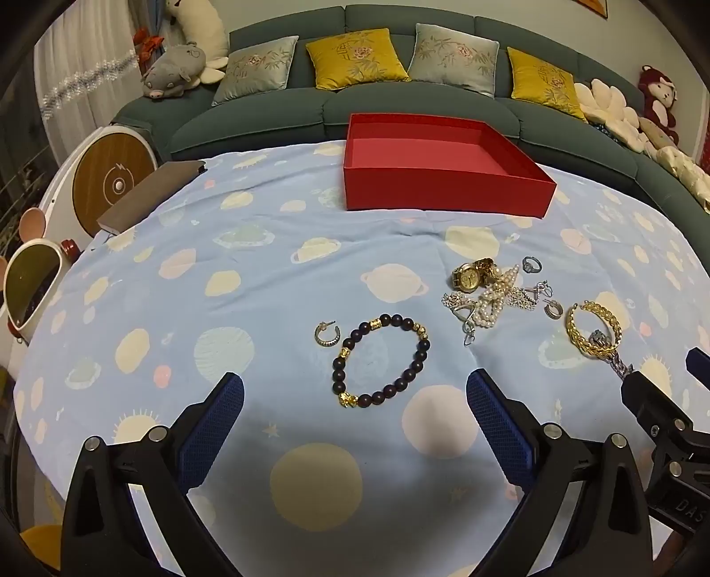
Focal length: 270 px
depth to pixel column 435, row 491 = 11.8 centimetres
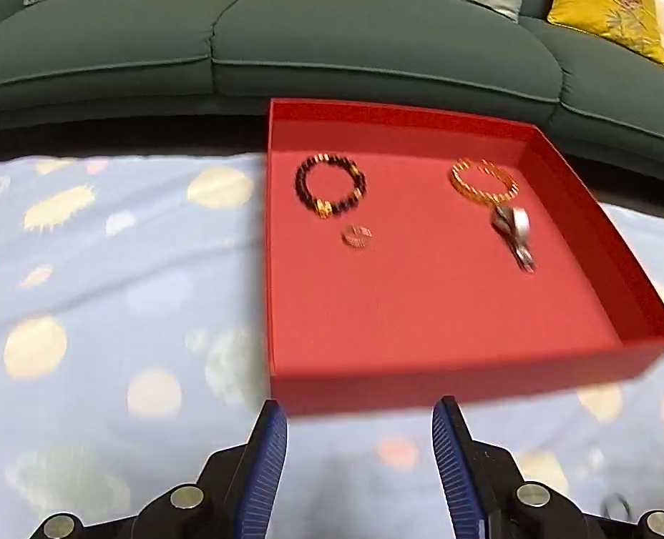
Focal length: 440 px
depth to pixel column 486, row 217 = 33.5 centimetres
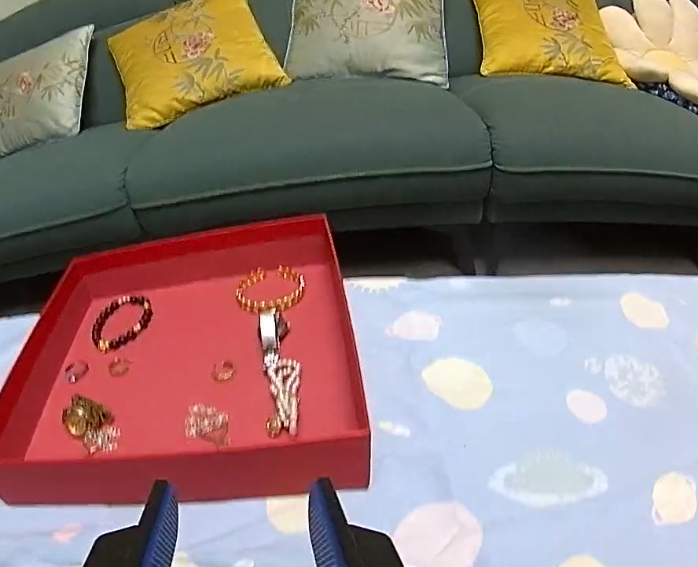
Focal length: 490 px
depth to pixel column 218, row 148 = 87.7 centimetres
